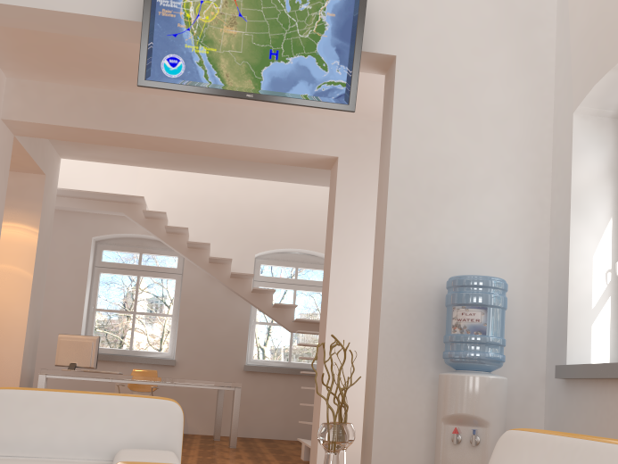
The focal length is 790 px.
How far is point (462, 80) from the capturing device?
538 cm

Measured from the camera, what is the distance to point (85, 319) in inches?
441

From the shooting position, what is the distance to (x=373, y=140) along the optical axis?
308 inches

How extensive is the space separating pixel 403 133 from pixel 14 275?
18.6 feet

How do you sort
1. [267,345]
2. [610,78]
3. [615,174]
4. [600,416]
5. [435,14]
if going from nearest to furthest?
[600,416], [610,78], [615,174], [435,14], [267,345]

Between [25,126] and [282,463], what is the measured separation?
159 inches

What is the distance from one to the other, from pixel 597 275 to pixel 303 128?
11.9 feet

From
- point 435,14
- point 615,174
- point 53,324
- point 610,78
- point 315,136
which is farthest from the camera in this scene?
point 53,324

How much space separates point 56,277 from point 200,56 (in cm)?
685

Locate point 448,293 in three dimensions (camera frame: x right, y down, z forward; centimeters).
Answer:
(86, 38, 484)

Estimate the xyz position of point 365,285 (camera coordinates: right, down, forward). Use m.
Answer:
(0.54, 0.52, 7.54)

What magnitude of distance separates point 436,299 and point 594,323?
0.99 meters

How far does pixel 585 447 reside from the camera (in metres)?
2.44

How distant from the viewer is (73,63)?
7029mm

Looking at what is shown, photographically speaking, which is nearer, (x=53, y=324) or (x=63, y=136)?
(x=63, y=136)

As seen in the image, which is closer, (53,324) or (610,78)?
(610,78)

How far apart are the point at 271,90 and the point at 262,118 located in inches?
103

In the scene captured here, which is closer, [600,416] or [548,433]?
[548,433]

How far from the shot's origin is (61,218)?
11.2 metres

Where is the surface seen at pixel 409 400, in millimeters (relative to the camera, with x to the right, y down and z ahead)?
(637, 1062, 4937)

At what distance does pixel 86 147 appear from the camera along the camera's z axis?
31.4ft

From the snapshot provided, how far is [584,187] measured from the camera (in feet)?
16.5

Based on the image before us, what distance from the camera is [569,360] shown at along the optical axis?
479cm
